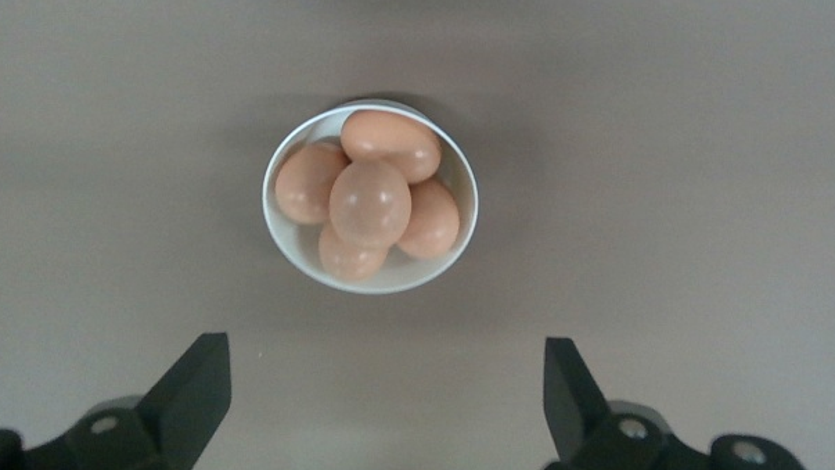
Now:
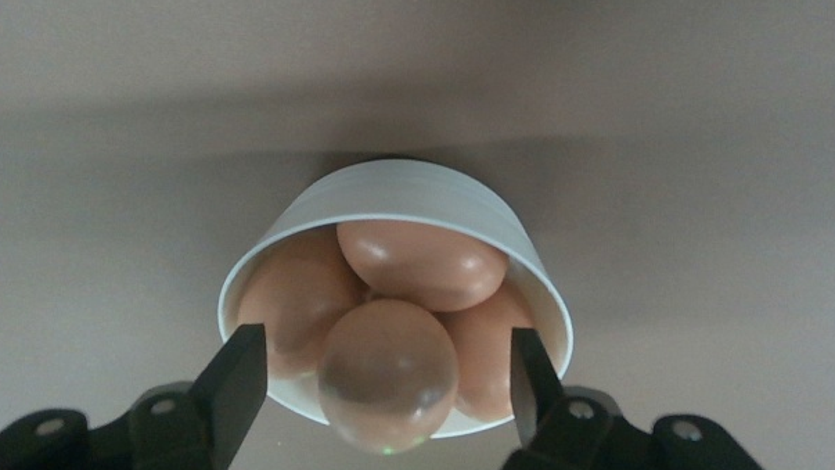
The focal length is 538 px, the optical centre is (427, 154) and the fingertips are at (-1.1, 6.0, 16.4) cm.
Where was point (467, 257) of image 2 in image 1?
[421, 145]
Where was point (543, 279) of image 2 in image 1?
[465, 163]
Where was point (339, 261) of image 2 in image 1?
[339, 157]
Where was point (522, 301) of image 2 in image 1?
[451, 194]
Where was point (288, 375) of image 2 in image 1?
[300, 220]
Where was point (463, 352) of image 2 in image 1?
[415, 215]
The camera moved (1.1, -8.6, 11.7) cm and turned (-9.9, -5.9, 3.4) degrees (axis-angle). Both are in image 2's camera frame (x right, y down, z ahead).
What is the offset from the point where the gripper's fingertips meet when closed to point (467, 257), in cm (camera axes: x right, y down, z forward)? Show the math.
In image 1: (421, 145)
Lens distortion: small
Without the rotation = (421, 145) rotated by (9.9, 5.9, -3.4) degrees = (474, 49)
Shift in y = 49 - 257 = -208 px
Pixels from centre = 49 - 154 = -105 px
Depth = (focal length * move down - pixels from centre * move ahead) / shift = (538 * (-8.6) - (-105) * 11.7) / (-208) = (-4626.8 - (-1228.5)) / (-208) = -3398.3 / (-208) = 16.3 cm
Right of the camera = (x - centre x) * depth / focal length = (467 - 427) * 16.3 / 538 = 1.2 cm
Down from the camera = (y - centre y) * depth / focal length = (257 - 154) * 16.3 / 538 = 3.1 cm
Offset = (right, down, depth) - fingertips = (1.2, 3.1, 16.3) - (-1.1, 6.0, 16.4) = (2.3, -2.9, -0.1) cm
Is that point where the fingertips would close? no
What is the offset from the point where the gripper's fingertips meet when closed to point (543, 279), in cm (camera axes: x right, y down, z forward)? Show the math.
In image 1: (465, 163)
Lens distortion: small
Without the rotation = (465, 163) rotated by (9.9, 5.9, -3.4) degrees = (520, 65)
Shift in y = 65 - 279 = -214 px
Pixels from centre = 65 - 154 = -89 px
Depth = (focal length * move down - pixels from centre * move ahead) / shift = (538 * (-8.6) - (-89) * 11.7) / (-214) = (-4626.8 - (-1041.3)) / (-214) = -3585.5 / (-214) = 16.8 cm
Right of the camera = (x - centre x) * depth / focal length = (543 - 427) * 16.8 / 538 = 3.6 cm
Down from the camera = (y - centre y) * depth / focal length = (279 - 154) * 16.8 / 538 = 3.9 cm
Offset = (right, down, depth) - fingertips = (3.6, 3.9, 16.8) - (-1.1, 6.0, 16.4) = (4.7, -2.1, 0.4) cm
Is that point where the fingertips would close? no
